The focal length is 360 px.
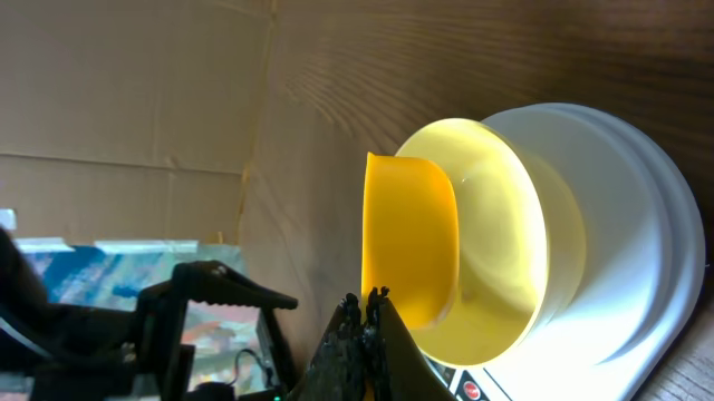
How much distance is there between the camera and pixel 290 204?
24.92 inches

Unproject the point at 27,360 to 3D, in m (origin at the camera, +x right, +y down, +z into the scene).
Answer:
(-0.197, 0.098, 0.216)

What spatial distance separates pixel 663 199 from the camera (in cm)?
14.5

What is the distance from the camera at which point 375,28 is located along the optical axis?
414mm

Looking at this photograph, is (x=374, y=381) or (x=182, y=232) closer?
(x=374, y=381)

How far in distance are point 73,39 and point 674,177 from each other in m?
0.916

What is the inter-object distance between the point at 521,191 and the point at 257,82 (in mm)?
805

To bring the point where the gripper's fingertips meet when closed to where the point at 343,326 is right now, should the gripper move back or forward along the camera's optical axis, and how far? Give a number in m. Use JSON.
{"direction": "back", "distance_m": 0.017}

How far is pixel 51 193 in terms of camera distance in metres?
0.785

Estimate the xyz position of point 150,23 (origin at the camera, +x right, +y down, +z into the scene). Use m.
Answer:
(-0.416, -0.357, 0.733)

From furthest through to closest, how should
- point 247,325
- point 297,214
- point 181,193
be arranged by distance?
1. point 247,325
2. point 181,193
3. point 297,214

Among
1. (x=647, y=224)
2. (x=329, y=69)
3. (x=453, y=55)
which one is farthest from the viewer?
(x=329, y=69)

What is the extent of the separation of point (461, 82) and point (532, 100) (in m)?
0.070

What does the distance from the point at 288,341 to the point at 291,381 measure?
7.0 centimetres

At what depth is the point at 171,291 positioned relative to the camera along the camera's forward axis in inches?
9.12

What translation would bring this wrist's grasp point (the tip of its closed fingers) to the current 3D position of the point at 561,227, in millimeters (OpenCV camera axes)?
(83, -23, 49)

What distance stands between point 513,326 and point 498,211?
2.37 inches

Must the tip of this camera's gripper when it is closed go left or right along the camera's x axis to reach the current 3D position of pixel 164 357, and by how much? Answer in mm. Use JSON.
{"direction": "left", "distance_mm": 121}

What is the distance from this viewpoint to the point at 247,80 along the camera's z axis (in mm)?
859

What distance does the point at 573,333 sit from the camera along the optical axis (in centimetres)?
16.6

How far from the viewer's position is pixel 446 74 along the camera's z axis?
304 mm

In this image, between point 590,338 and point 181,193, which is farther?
point 181,193

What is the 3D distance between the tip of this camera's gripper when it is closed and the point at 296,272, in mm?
513

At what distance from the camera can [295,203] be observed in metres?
0.616

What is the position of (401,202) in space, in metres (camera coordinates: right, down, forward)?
(0.016, 0.001, 0.120)

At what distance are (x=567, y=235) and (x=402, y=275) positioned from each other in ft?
0.266
